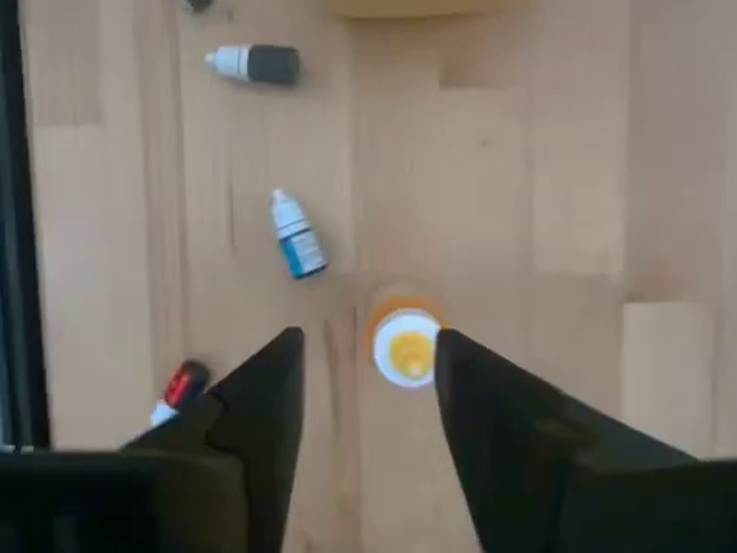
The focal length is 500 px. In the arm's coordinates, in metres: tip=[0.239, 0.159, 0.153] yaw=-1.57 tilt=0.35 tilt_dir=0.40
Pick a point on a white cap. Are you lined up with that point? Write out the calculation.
White cap: pixel (229, 62)
Going straight down, the gripper lands at: (384, 318)
Error right in the image ≈ -0.083 m
Error up in the image ≈ 0.123 m
Image right, in the arm's axes = (cos(yaw), sin(yaw)) = (cos(-1.57), sin(-1.57)) = (0.001, -1.000)
Image up, in the arm's axes = (-sin(yaw), cos(yaw)) = (1.000, 0.001)
Move = error right * image right + error up * image up = -0.083 * (0.001, -1.000) + 0.123 * (1.000, 0.001) = (0.123, 0.083) m
Goal = tip + move = (0.239, 0.159) + (0.123, 0.083) = (0.362, 0.242) m
Distance to move = sqrt(0.123^2 + 0.083^2) = 0.148 m
Lined up (within 0.02 m)? 0.148 >= 0.02, so no
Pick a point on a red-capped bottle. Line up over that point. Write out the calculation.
Red-capped bottle: pixel (177, 389)
Going straight down, the gripper lands at: (384, 318)
Error right in the image ≈ -0.114 m
Error up in the image ≈ -0.050 m
Image right, in the arm's axes = (cos(yaw), sin(yaw)) = (cos(-1.57), sin(-1.57)) = (0.001, -1.000)
Image up, in the arm's axes = (-sin(yaw), cos(yaw)) = (1.000, 0.001)
Move = error right * image right + error up * image up = -0.114 * (0.001, -1.000) + (-0.050) * (1.000, 0.001) = (-0.050, 0.114) m
Goal = tip + move = (0.239, 0.159) + (-0.050, 0.114) = (0.189, 0.273) m
Distance to move = sqrt((-0.050)^2 + 0.114^2) = 0.124 m
Lined up already (within 0.02 m)? 0.124 >= 0.02, so no
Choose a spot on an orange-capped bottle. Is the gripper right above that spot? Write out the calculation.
Orange-capped bottle: pixel (406, 349)
Going straight down, the gripper lands at: (384, 318)
Error right in the image ≈ 0.007 m
Error up in the image ≈ -0.009 m
Image right, in the arm's axes = (cos(yaw), sin(yaw)) = (cos(-1.57), sin(-1.57)) = (0.001, -1.000)
Image up, in the arm's axes = (-sin(yaw), cos(yaw)) = (1.000, 0.001)
Move = error right * image right + error up * image up = 0.007 * (0.001, -1.000) + (-0.009) * (1.000, 0.001) = (-0.009, -0.007) m
Goal = tip + move = (0.239, 0.159) + (-0.009, -0.007) = (0.230, 0.152) m
Distance to move = sqrt((-0.009)^2 + (-0.007)^2) = 0.011 m
Lined up (within 0.02 m)? 0.011 < 0.02, so yes
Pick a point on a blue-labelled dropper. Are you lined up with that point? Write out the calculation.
Blue-labelled dropper: pixel (295, 243)
Going straight down, the gripper lands at: (384, 318)
Error right in the image ≈ -0.048 m
Error up in the image ≈ 0.029 m
Image right, in the arm's axes = (cos(yaw), sin(yaw)) = (cos(-1.57), sin(-1.57)) = (0.001, -1.000)
Image up, in the arm's axes = (-sin(yaw), cos(yaw)) = (1.000, 0.001)
Move = error right * image right + error up * image up = -0.048 * (0.001, -1.000) + 0.029 * (1.000, 0.001) = (0.029, 0.048) m
Goal = tip + move = (0.239, 0.159) + (0.029, 0.048) = (0.268, 0.207) m
Distance to move = sqrt(0.029^2 + 0.048^2) = 0.056 m
Lined up (within 0.02 m)? 0.056 >= 0.02, so no
